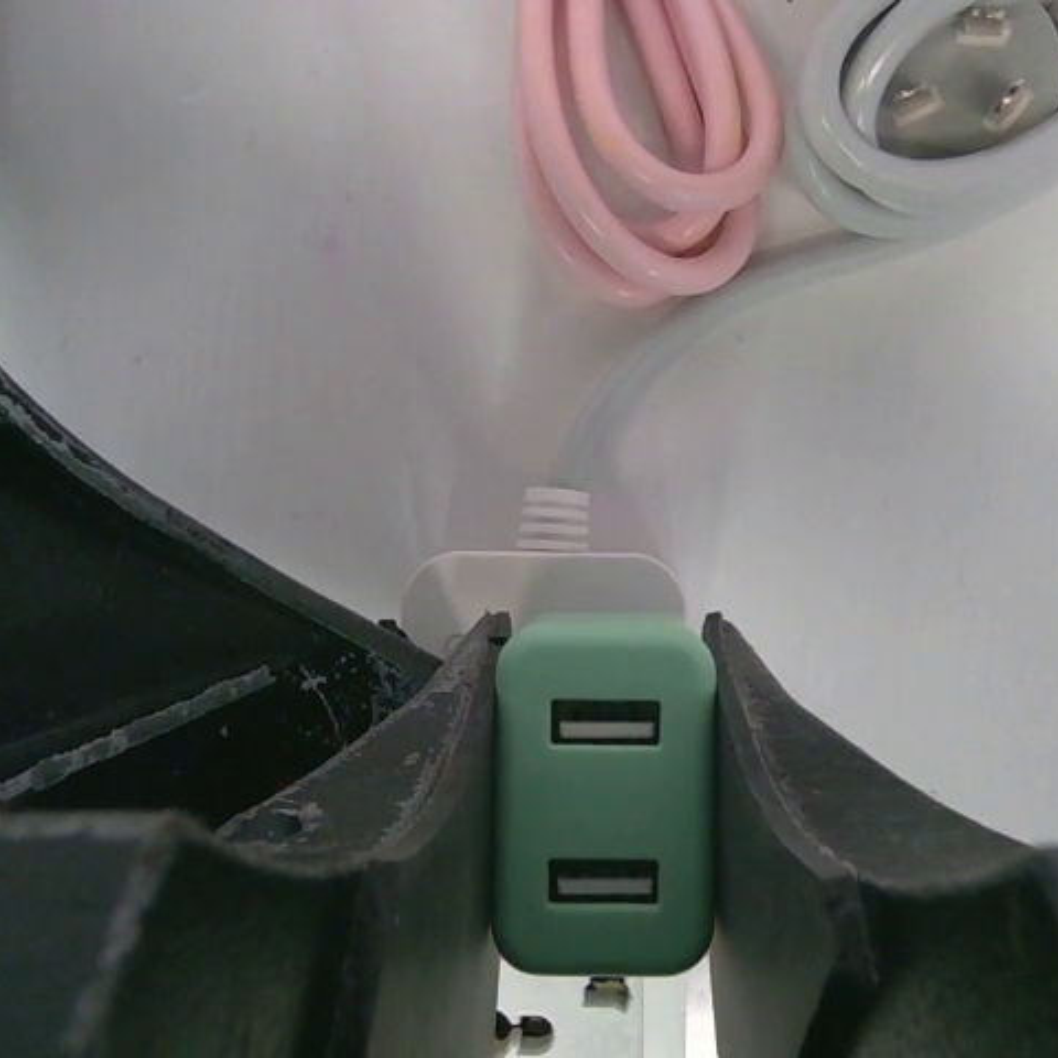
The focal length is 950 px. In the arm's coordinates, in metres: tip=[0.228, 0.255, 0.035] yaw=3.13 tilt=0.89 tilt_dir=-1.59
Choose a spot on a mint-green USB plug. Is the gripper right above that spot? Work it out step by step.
Mint-green USB plug: pixel (600, 677)
Going straight down, the gripper lands at: (608, 637)
Error right in the image: about -0.001 m
Error up in the image: about -0.001 m
Image right, in the arm's axes = (cos(yaw), sin(yaw)) = (cos(3.13), sin(3.13)) = (-1.000, 0.012)
Image up, in the arm's axes = (-sin(yaw), cos(yaw)) = (-0.012, -1.000)
Move = error right * image right + error up * image up = -0.001 * (-1.000, 0.012) + (-0.001) * (-0.012, -1.000) = (0.001, 0.001) m
New position = tip + move = (0.228, 0.255) + (0.001, 0.001) = (0.229, 0.256) m
Length of the move = sqrt(0.001^2 + 0.001^2) = 0.001 m
Lined up (within 0.02 m)? 0.001 < 0.02, so yes
